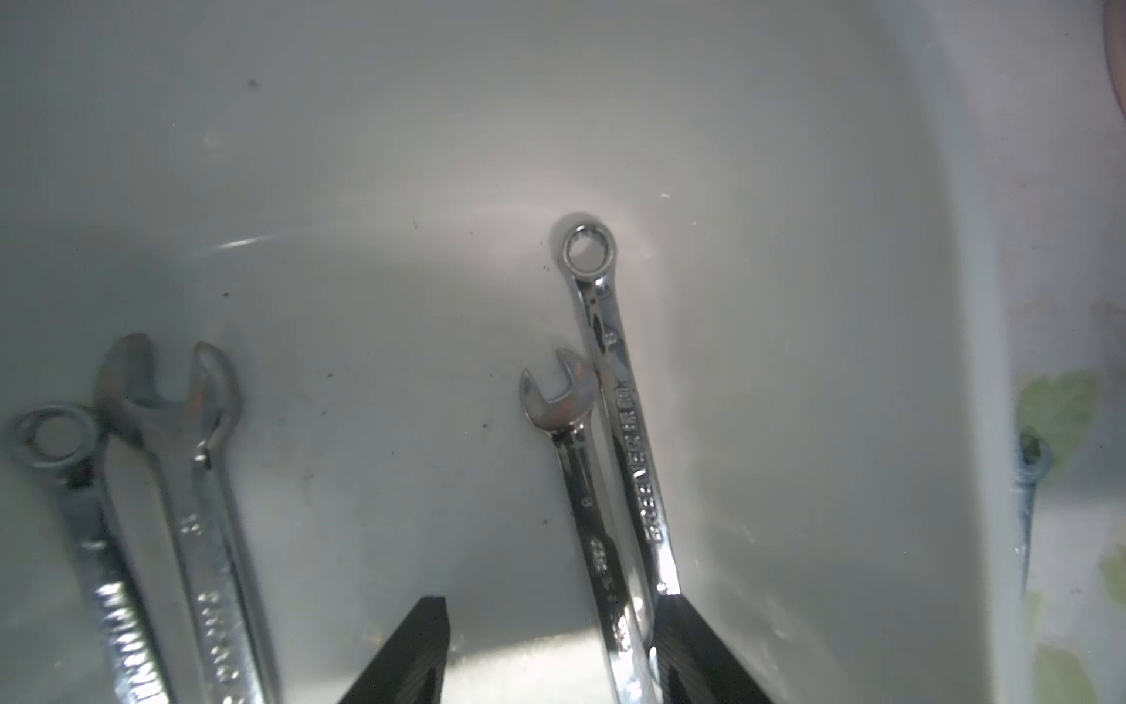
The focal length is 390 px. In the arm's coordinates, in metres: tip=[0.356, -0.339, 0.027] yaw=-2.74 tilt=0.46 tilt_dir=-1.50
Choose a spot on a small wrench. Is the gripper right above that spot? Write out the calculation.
Small wrench: at (131, 670)
Spot straight below the gripper: (546, 580)
Gap right in the image ≈ -0.096 m
Gap up in the image ≈ -0.012 m
Image right, in the arm's axes = (cos(yaw), sin(yaw)) = (cos(-2.74), sin(-2.74)) = (-0.920, -0.391)
Image up, in the arm's axes = (-sin(yaw), cos(yaw)) = (0.391, -0.920)
Move = gap right × image right + gap up × image up = -0.096 × (-0.920, -0.391) + (-0.012) × (0.391, -0.920) = (0.084, 0.049) m
Goal = tip + move = (0.356, -0.339) + (0.084, 0.049) = (0.440, -0.290) m
Length of the move = √(0.084² + 0.049²) = 0.097 m
Lined up (within 0.02 m)? 0.097 ≥ 0.02, so no
